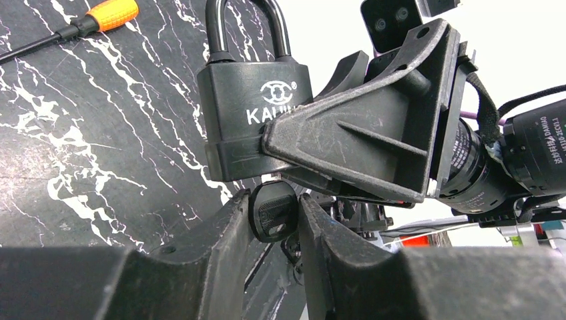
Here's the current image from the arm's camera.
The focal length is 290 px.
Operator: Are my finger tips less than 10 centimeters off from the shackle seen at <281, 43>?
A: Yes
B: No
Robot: A: Yes
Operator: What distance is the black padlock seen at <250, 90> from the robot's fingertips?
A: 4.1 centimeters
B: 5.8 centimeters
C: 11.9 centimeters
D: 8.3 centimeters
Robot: B: 5.8 centimeters
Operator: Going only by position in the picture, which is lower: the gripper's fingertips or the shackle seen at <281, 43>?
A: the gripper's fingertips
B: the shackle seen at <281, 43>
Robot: A: the gripper's fingertips
